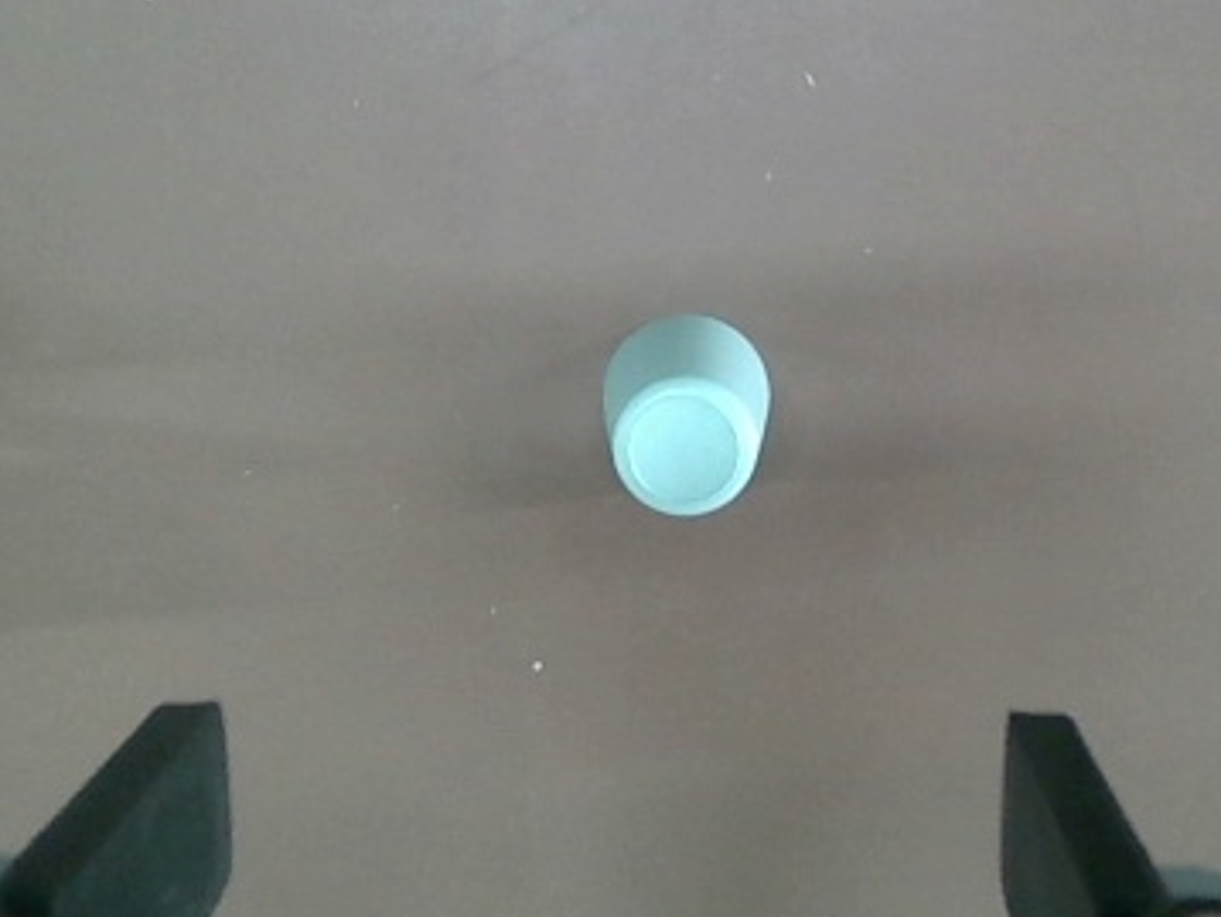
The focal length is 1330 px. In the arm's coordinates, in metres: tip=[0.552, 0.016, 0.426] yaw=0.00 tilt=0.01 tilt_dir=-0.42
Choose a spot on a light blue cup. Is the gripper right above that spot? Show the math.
Light blue cup: pixel (683, 380)
Where the gripper would land: (676, 283)
Error right in the image ≈ 0.003 m
Error up in the image ≈ -0.027 m
Image right, in the arm's axes = (cos(yaw), sin(yaw)) = (cos(0.00), sin(0.00)) = (1.000, 0.000)
Image up, in the arm's axes = (-sin(yaw), cos(yaw)) = (0.000, 1.000)
Move = error right × image right + error up × image up = 0.003 × (1.000, 0.000) + (-0.027) × (0.000, 1.000) = (0.003, -0.027) m
Goal = tip + move = (0.552, 0.016) + (0.003, -0.027) = (0.555, -0.011) m
Distance to move = √(0.003² + (-0.027)²) = 0.027 m
Lined up (within 0.02 m)? 0.027 ≥ 0.02, so no
